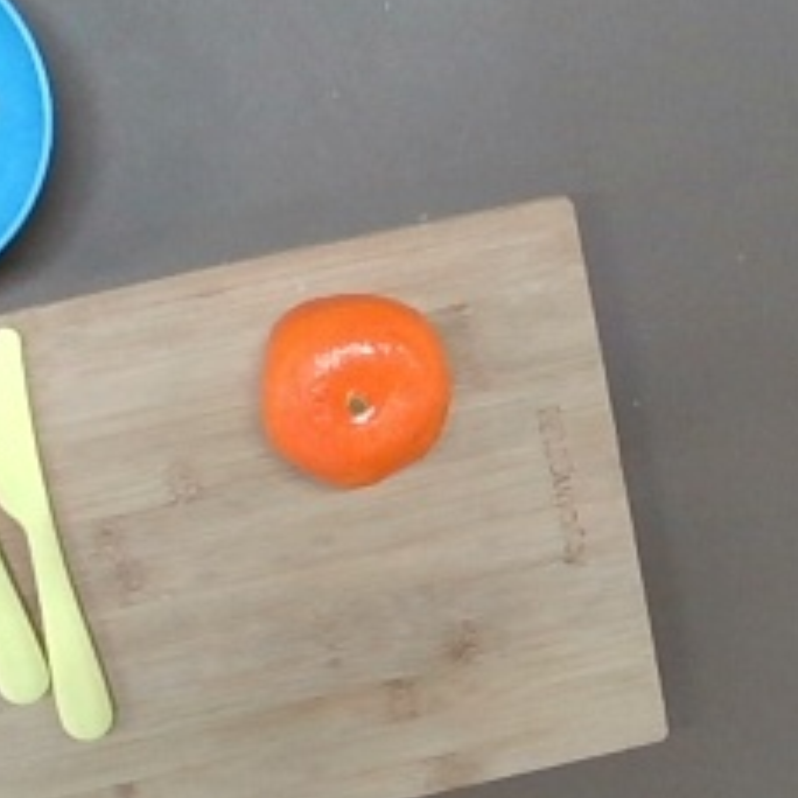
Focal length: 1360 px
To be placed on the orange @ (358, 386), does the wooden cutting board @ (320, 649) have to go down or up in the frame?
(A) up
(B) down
A
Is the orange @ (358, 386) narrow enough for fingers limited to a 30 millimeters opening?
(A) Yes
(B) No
B
